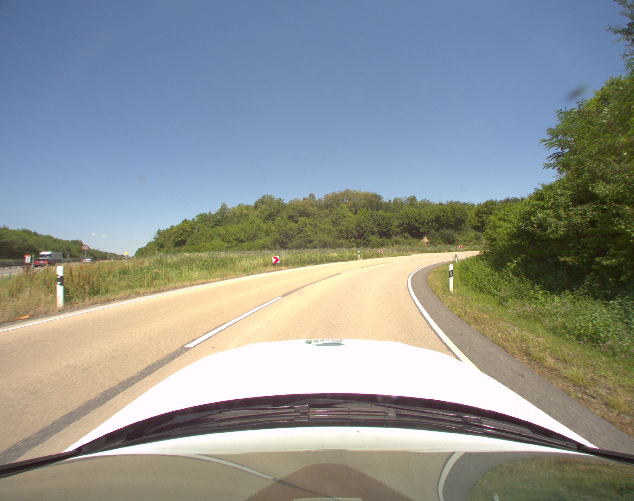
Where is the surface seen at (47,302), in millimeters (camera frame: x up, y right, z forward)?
(-1277, -6643, 5755)

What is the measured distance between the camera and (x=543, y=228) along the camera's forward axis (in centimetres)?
797

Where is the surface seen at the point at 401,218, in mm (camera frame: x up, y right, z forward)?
(8874, 23836, 70688)

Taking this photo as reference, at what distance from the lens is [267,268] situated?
52.8 feet

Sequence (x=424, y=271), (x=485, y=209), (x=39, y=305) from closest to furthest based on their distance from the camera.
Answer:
(x=39, y=305) < (x=424, y=271) < (x=485, y=209)

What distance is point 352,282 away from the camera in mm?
10769

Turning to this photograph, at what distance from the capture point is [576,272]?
744 cm

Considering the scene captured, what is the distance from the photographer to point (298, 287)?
9.11 meters

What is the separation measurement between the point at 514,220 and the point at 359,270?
8677 mm

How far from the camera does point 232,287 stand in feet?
29.8

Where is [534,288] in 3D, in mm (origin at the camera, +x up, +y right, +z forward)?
(-1158, 6408, 7124)

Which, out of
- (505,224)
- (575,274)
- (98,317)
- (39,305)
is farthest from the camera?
(505,224)

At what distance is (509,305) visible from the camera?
21.6 feet

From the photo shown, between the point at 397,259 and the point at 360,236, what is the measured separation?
4089 cm

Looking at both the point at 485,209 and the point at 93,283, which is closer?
the point at 93,283

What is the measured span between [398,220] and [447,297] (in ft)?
214

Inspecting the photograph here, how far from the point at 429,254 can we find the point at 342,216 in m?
36.2

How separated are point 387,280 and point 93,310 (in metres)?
10.2

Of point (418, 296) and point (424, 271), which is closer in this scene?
point (418, 296)

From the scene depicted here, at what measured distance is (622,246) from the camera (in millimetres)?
6492

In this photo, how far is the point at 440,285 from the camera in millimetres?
9355

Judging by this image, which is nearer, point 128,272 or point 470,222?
point 128,272

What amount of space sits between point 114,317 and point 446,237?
231ft
